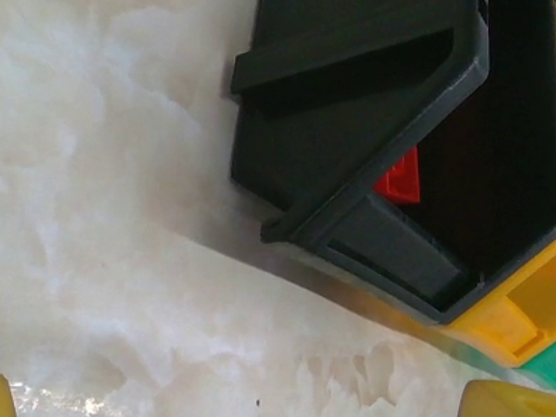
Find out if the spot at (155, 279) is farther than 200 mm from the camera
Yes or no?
No.
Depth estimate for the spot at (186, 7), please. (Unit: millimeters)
The depth is 166 mm.
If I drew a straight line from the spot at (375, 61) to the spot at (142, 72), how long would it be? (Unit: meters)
Roughly 0.062 m.
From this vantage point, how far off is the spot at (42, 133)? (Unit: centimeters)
That's 12.1 cm.
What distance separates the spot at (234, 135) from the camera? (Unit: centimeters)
18.0 cm from the camera.
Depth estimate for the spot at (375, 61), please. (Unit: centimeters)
Roughly 14.9 cm from the viewpoint.
